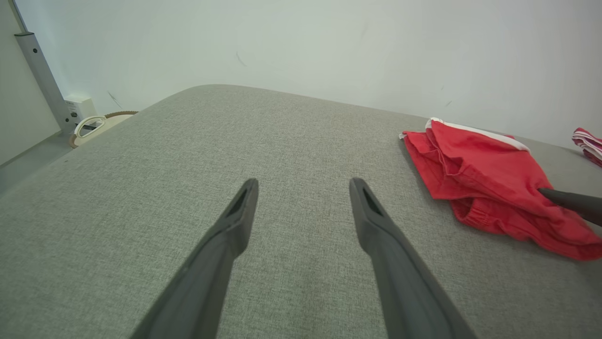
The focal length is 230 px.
- The surface at <487, 121> farther than the surface at <73, 208> by in cm? No need to be exact. Tell me briefly.
- Just about 37 cm.
- What's the camera depth reading for the surface at <212, 296> in cm? No need to be exact. Tell me briefly.
- Roughly 6 cm.
- The surface at <525, 185> — depth in cm? No need to be exact. Tell me briefly.
- Roughly 20 cm from the viewpoint.
- is the surface at <157, 145> nearer to camera compared to the surface at <401, 217>
True or false?
- false
